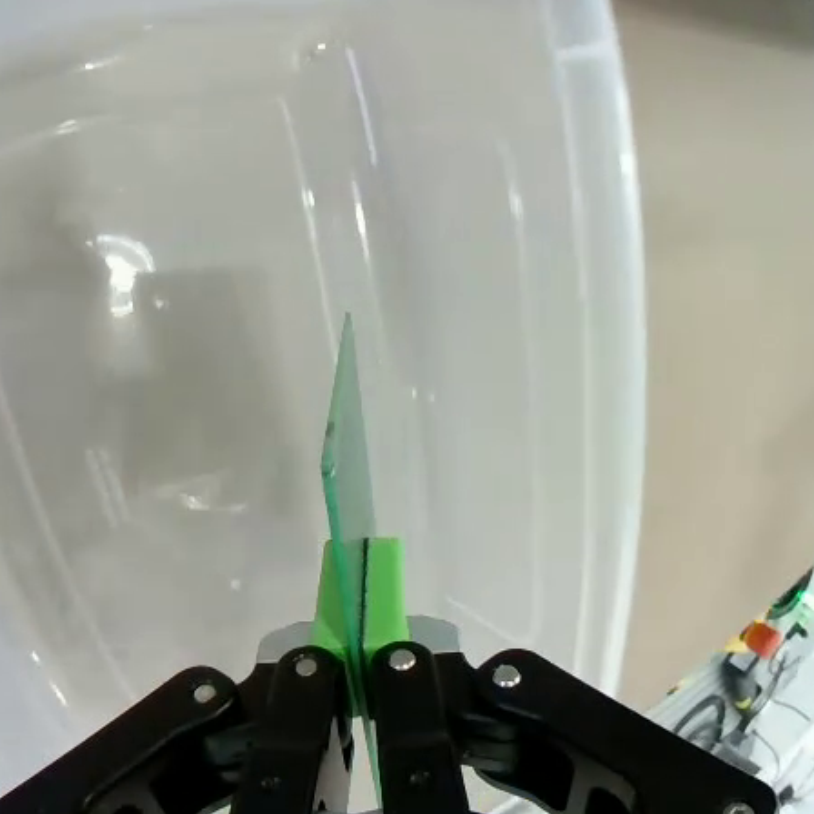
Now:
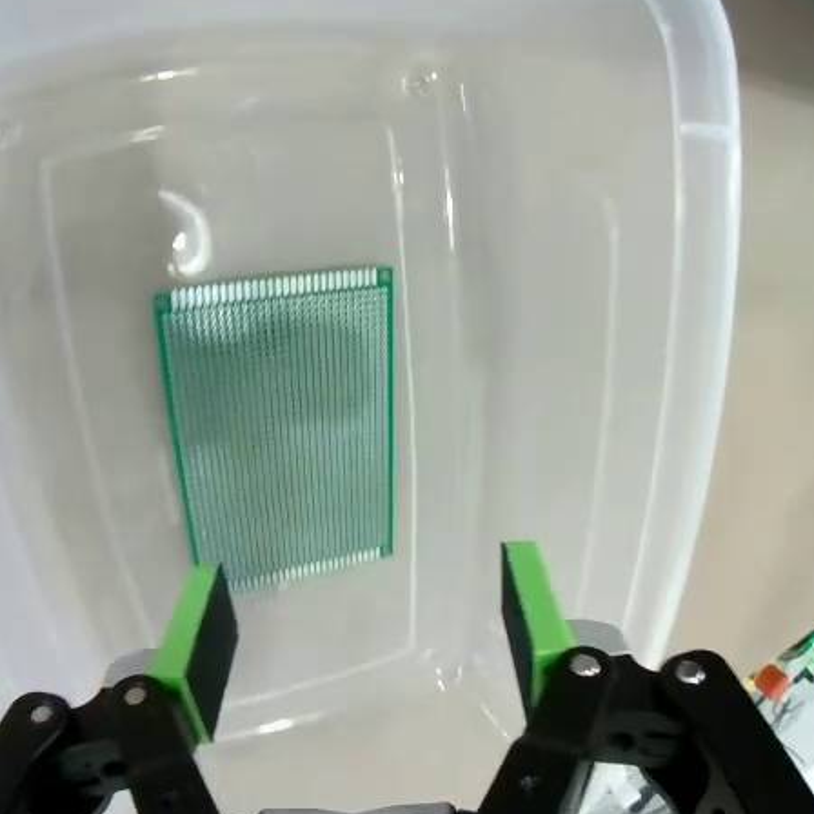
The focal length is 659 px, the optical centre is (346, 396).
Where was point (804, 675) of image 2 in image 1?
[795, 629]
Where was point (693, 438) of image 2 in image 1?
[620, 365]
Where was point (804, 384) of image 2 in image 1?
[748, 329]
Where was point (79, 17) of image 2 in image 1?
out of view
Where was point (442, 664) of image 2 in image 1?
hidden
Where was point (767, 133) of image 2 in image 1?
[676, 80]
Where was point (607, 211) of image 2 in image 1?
[504, 153]
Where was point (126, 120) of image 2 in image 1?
[28, 122]
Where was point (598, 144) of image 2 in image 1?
[487, 89]
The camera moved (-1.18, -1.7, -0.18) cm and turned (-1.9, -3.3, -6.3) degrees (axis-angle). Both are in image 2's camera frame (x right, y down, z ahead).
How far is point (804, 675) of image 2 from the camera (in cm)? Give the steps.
In image 1: (795, 629)
Lens distortion: too large to triangulate
Depth ≈ 76.5 cm
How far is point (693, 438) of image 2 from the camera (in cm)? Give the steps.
In image 1: (620, 365)
Lens distortion: too large to triangulate
Depth ≈ 16.7 cm
